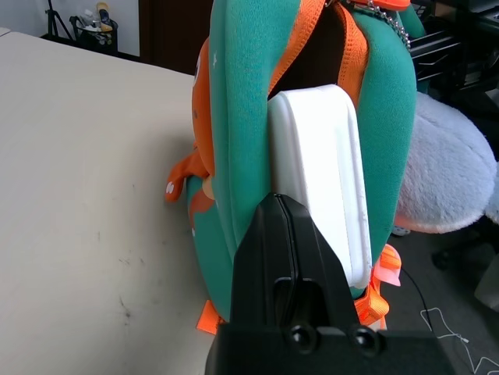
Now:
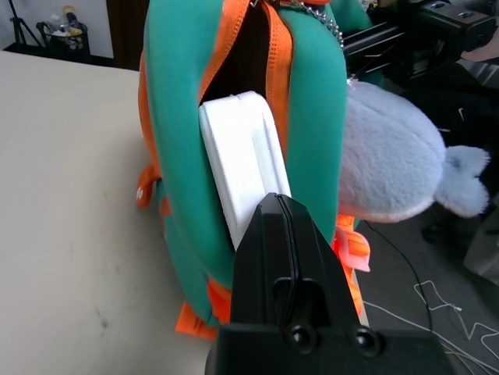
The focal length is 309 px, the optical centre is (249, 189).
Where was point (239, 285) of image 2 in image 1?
on the gripper
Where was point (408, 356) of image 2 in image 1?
on the gripper
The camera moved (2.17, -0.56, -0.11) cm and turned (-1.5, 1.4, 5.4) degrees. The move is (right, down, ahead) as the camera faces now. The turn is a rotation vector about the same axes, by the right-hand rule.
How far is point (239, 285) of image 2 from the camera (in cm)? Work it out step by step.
In image 1: it moves with the camera, so can't triangulate
Depth ≈ 8.0 cm
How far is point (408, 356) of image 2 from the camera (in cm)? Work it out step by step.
In image 1: it moves with the camera, so can't triangulate
Depth ≈ 5.9 cm
